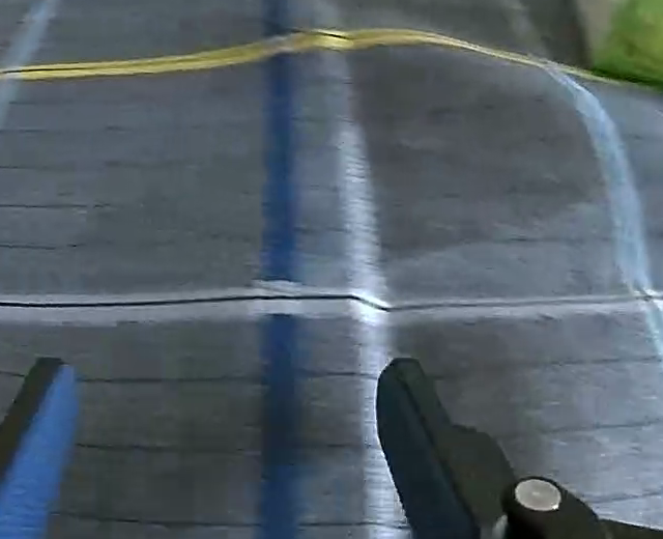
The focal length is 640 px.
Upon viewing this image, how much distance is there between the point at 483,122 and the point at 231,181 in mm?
82

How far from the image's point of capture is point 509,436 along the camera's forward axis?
0.139m

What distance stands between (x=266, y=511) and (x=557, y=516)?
2.53 inches

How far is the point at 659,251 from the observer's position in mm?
173

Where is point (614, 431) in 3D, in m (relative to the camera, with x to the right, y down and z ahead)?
(0.069, 0.039, 0.140)

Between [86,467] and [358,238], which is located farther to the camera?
[358,238]

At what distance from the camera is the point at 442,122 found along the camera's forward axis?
0.198m

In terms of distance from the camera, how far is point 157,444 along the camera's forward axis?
0.441ft

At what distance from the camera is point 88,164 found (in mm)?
187

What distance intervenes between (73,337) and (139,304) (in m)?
0.019

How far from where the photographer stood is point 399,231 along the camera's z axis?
173 mm

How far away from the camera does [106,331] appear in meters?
0.151

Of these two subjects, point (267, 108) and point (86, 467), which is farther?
point (267, 108)

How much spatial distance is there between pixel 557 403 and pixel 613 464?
21 mm

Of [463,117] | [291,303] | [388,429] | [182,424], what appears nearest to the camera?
[388,429]

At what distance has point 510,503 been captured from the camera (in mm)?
88

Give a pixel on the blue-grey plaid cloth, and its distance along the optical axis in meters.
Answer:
(436,178), 0.185 meters

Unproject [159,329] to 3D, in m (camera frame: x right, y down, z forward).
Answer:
(-0.042, 0.015, 0.152)
